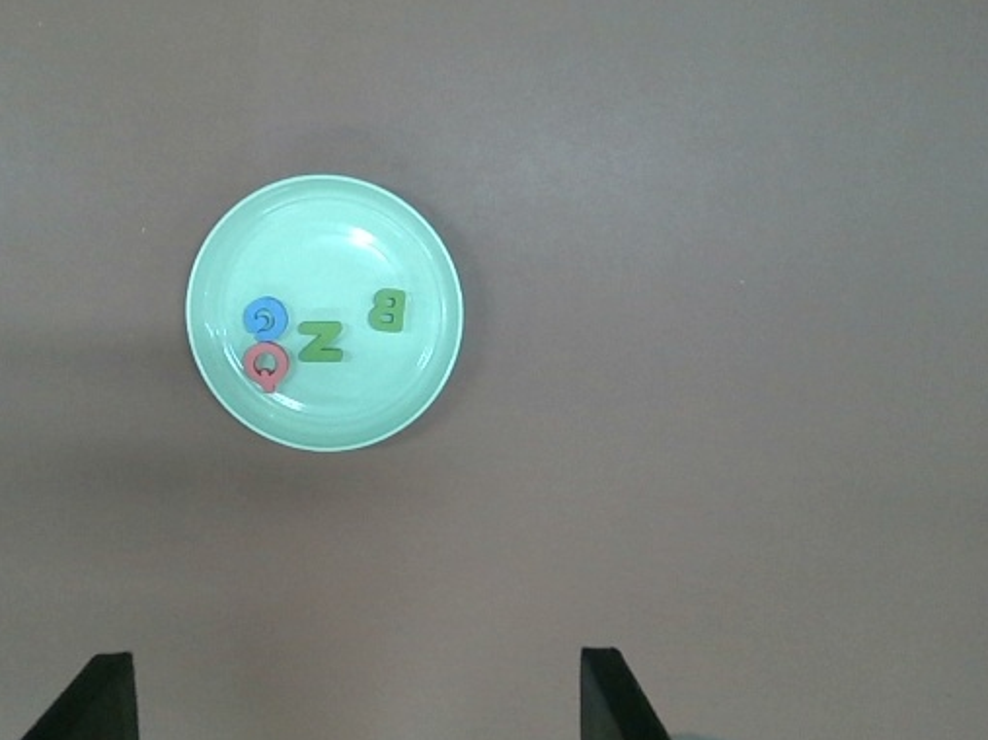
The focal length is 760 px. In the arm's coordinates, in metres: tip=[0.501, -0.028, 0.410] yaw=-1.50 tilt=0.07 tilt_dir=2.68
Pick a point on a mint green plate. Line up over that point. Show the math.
Mint green plate: at (322, 293)
Going straight down, the gripper lands at: (406, 375)
Gap right in the picture: about -0.062 m
Gap up in the picture: about 0.062 m
Picture right, in the arm's axes = (cos(yaw), sin(yaw)) = (cos(-1.50), sin(-1.50)) = (0.071, -0.997)
Picture up, in the arm's axes = (-sin(yaw), cos(yaw)) = (0.997, 0.071)
Move = gap right * picture right + gap up * picture up = -0.062 * (0.071, -0.997) + 0.062 * (0.997, 0.071) = (0.057, 0.066) m
Goal = tip + move = (0.501, -0.028) + (0.057, 0.066) = (0.558, 0.038) m
Length of the move = sqrt(0.057^2 + 0.066^2) = 0.087 m
Lined up already (within 0.02 m)? 0.087 >= 0.02, so no
